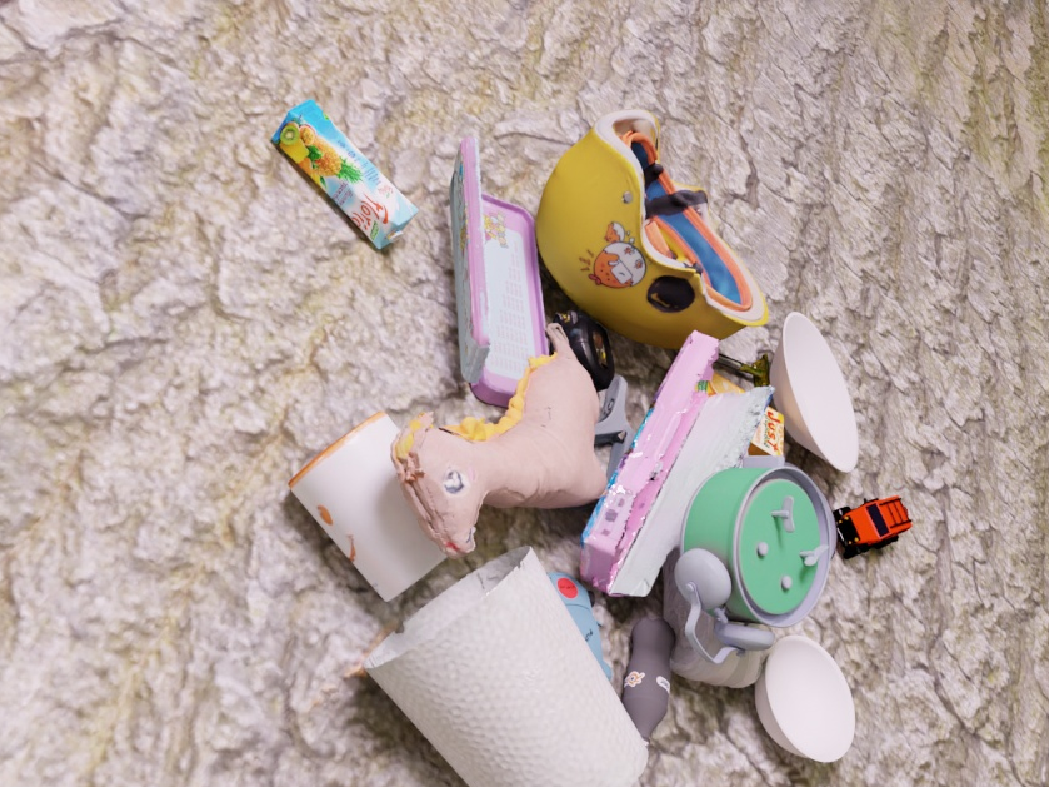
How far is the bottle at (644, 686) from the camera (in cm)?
89.7
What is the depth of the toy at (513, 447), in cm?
82.8
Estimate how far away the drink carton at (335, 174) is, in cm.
93.3
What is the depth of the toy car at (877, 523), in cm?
118.0
